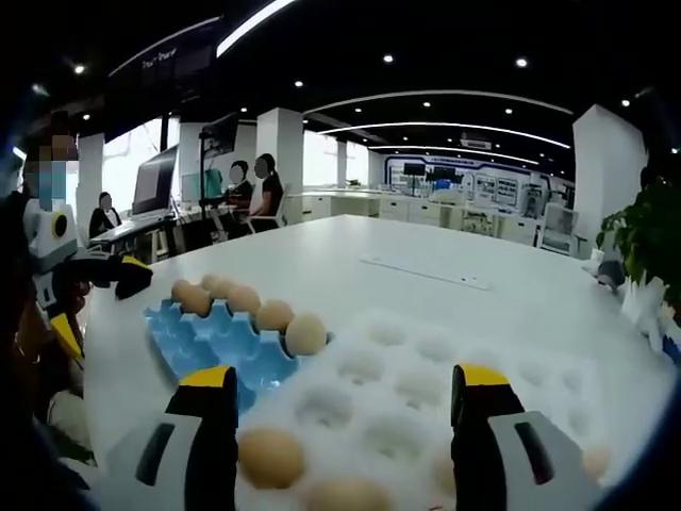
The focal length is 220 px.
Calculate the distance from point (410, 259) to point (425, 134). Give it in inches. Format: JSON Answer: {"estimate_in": 257.7}
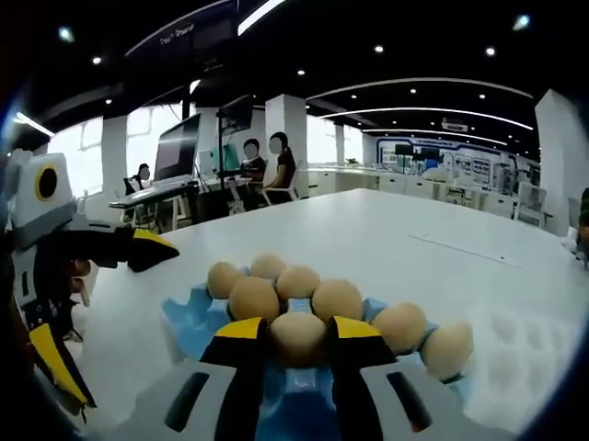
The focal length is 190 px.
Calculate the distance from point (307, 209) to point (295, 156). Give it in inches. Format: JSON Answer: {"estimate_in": 163.5}
